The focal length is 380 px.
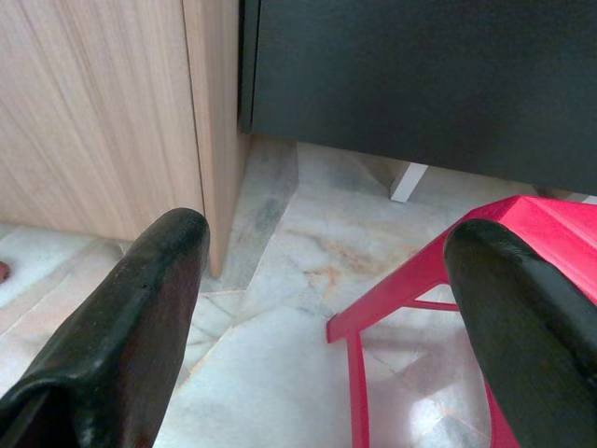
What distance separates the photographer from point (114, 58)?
0.338 meters

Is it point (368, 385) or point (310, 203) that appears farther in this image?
point (310, 203)

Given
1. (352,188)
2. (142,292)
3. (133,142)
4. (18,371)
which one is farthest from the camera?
(352,188)

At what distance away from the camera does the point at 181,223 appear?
0.092m

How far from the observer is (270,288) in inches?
27.75

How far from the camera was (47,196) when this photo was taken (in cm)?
53.0

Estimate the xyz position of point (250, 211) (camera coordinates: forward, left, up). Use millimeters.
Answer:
(791, 98, 29)

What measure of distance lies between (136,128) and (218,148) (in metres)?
0.098

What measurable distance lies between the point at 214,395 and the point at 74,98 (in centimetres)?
46.0

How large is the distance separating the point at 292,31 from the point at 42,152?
340 millimetres

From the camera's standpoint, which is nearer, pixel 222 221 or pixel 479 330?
pixel 479 330

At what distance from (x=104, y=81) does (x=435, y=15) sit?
376mm

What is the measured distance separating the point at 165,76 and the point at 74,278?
0.466 metres

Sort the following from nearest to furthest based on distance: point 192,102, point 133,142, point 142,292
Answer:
point 142,292 → point 192,102 → point 133,142

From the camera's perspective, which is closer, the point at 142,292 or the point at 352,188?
the point at 142,292

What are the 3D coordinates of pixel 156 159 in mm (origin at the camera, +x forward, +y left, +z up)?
(445, 167, 78)

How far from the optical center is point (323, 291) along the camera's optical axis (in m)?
0.721

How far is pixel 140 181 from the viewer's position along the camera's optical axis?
48.2cm

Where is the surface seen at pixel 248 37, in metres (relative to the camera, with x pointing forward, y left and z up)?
(0.477, 0.062, 0.240)

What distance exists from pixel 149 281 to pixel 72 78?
1.250 feet

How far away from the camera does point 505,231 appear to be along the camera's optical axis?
0.284 ft

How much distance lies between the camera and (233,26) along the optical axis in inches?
17.19

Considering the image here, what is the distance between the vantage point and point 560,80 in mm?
496
